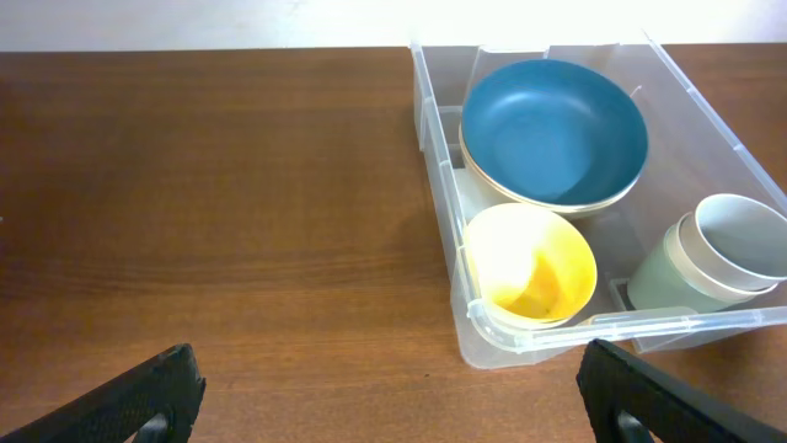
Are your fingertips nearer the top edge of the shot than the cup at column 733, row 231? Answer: no
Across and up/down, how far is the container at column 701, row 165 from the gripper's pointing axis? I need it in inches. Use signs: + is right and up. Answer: (+11.9, -1.9)
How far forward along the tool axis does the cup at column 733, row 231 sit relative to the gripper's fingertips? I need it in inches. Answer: 8.9
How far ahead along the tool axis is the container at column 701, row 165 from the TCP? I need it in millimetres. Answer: 305
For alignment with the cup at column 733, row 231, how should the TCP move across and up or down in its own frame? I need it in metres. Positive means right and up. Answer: (+0.285, -0.081)
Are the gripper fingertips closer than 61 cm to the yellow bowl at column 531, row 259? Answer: yes
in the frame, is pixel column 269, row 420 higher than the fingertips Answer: no
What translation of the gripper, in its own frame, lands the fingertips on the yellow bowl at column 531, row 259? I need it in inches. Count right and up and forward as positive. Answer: (+5.5, -5.5, +11.0)
